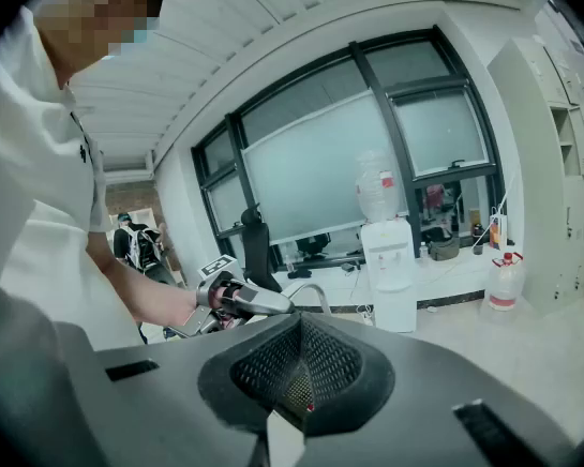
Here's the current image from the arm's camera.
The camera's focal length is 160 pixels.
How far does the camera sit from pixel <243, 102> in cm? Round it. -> 146 cm
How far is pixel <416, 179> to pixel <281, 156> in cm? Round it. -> 125 cm
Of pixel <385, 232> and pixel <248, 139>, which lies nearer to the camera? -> pixel <385, 232>
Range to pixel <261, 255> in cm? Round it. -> 117 cm
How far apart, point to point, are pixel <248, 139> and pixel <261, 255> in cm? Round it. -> 133 cm
